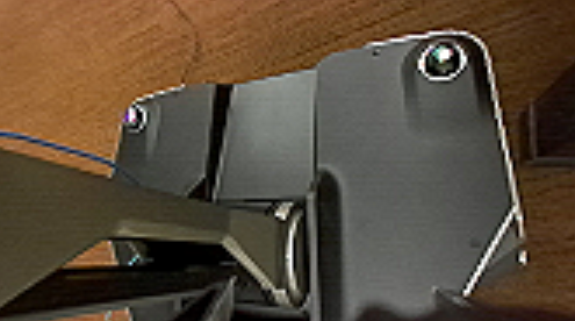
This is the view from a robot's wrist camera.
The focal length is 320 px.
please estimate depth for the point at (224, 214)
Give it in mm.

285

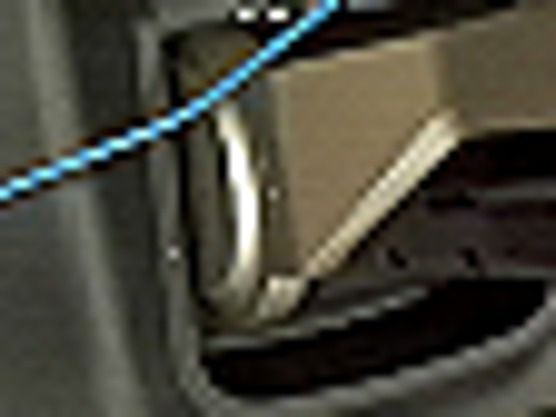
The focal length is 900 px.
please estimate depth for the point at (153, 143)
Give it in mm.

352

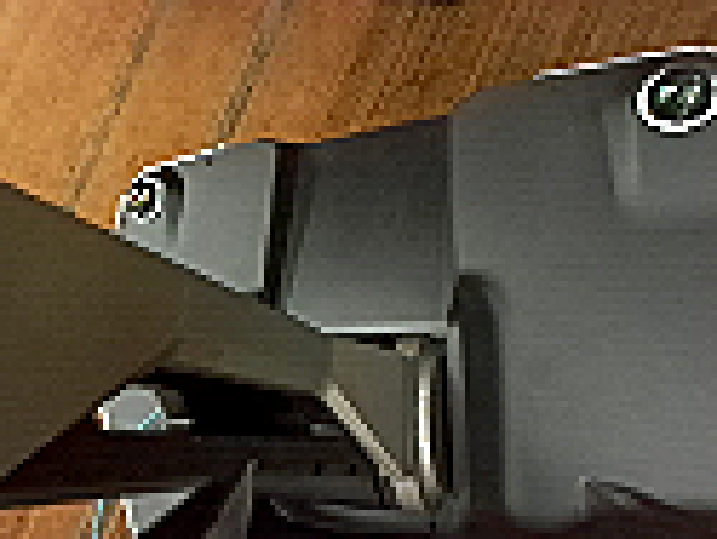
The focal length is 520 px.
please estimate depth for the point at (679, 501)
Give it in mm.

336

